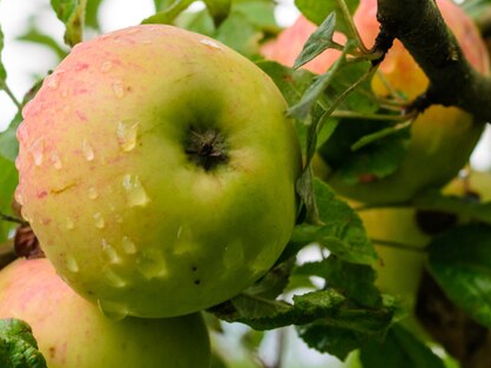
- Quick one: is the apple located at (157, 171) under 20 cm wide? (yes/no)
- yes
